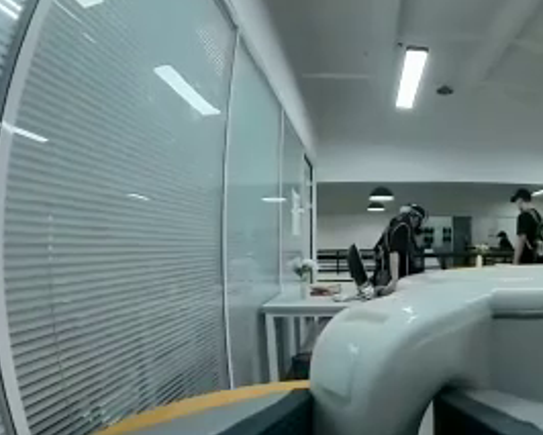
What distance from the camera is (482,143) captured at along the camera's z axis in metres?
3.544

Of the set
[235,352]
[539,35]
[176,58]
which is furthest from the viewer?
[539,35]

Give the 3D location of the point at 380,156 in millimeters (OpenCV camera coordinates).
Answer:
(1454, -866, 4002)

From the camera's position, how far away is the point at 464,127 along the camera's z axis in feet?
11.863

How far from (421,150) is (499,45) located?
1677 mm

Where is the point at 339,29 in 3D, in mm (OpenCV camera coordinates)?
(590, -1922, 2854)

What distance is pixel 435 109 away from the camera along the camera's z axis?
3.719 meters

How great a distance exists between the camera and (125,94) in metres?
0.880

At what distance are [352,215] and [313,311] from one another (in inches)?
130.64

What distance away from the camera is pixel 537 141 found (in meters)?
3.265

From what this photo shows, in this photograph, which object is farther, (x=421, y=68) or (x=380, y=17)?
(x=380, y=17)

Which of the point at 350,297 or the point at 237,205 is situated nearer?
the point at 237,205

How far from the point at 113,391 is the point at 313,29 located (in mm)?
3283

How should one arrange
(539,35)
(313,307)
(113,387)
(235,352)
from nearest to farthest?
(113,387)
(235,352)
(313,307)
(539,35)

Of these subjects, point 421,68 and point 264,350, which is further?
point 421,68

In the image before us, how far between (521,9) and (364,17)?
154.6 cm

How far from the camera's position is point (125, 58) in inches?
33.73

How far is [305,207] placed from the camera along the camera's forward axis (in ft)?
11.365

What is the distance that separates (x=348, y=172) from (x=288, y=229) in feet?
6.124

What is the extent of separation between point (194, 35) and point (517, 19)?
3057mm

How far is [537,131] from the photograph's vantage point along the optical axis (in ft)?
10.675

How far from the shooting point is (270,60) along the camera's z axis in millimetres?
2122

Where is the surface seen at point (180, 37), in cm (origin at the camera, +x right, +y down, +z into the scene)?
(-36.0, -65.3, 110.1)
